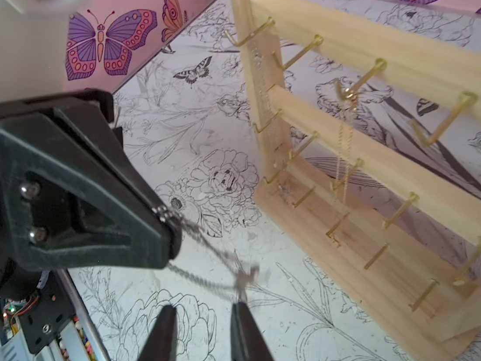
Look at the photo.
**Question:** If this image is rotated 90 degrees clockwise, would the hook at 468,98 end up above or below the gripper?
**Answer:** below

**Question:** For the hook at 468,98 to switch to the other side of the gripper, must it move left or right in the camera's view?
**Answer:** left

